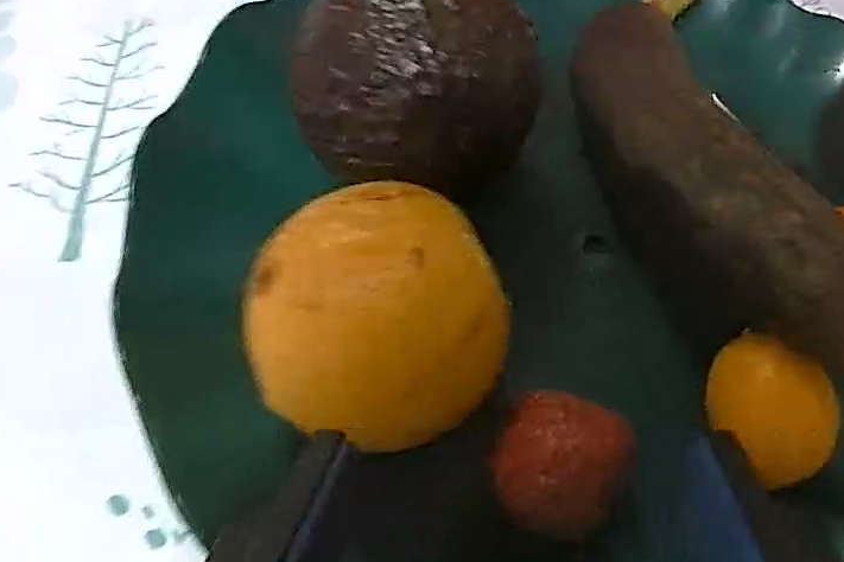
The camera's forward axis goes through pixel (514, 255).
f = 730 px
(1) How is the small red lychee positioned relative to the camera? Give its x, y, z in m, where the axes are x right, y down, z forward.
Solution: [0.009, 0.039, 0.138]
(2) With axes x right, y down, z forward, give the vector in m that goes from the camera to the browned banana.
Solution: [0.049, -0.013, 0.150]
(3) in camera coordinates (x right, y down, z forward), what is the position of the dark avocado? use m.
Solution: [-0.021, -0.042, 0.150]
